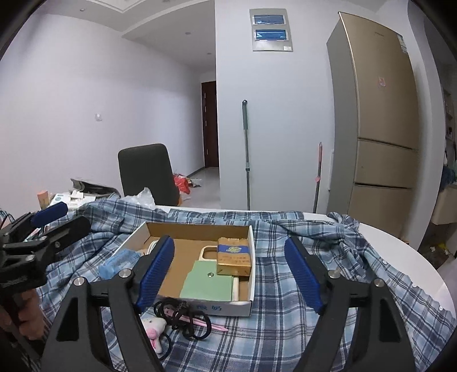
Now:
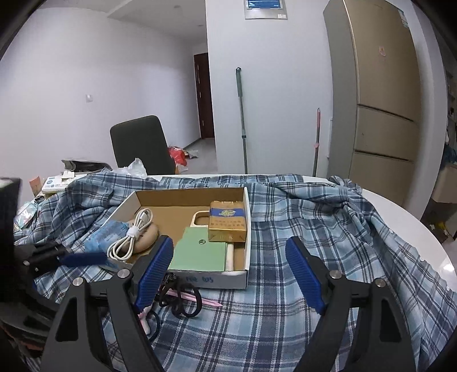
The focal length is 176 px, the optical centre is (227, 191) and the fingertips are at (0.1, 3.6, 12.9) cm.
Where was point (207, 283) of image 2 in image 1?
[216, 311]
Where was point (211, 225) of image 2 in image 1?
[219, 261]
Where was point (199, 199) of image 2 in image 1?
[207, 234]
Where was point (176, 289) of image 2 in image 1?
[188, 315]
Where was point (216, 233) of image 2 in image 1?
[223, 267]
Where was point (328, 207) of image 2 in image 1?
[325, 243]
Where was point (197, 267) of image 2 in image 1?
[207, 297]
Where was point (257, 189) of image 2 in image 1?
[261, 226]
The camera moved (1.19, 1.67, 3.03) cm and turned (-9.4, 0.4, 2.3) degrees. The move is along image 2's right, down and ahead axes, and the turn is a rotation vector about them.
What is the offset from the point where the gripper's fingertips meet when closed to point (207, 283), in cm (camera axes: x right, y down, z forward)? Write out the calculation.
In image 1: (216, 311)
Lens distortion: significant, but it mostly cancels in the depth
Without the rotation = (216, 311) rotated by (9.4, -0.4, -2.3) degrees = (220, 273)
Shift in x = 220 - 207 = 13 px
Pixels from centre = 220 - 227 = -7 px
Depth = (focal length * move right - pixels from centre * move ahead) / shift = (176 * 1.19 - (-7) * 3.03) / 13 = (209.44 - (-21.21)) / 13 = 230.65 / 13 = 17.7 cm
Right of the camera: about -2.2 cm
Down from the camera: about 10.3 cm
Offset = (right, down, depth) - fingertips = (-2.2, 10.3, 17.7) - (0.1, 3.6, 12.9) = (-2.3, 6.7, 4.8) cm
If I closed now, would that point be between the fingertips? no
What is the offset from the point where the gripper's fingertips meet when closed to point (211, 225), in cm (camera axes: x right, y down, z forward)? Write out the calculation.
In image 1: (219, 261)
Lens distortion: small
Without the rotation = (219, 261) rotated by (9.4, -0.4, -2.3) degrees = (220, 230)
Shift in x = 220 - 211 = 9 px, too small to triangulate
Estimated depth: about 24.0 cm
Right of the camera: about -2.3 cm
Down from the camera: about 4.8 cm
Offset = (right, down, depth) - fingertips = (-2.3, 4.8, 24.0) - (0.1, 3.6, 12.9) = (-2.4, 1.2, 11.1) cm
If I closed now, would that point be between the fingertips? no
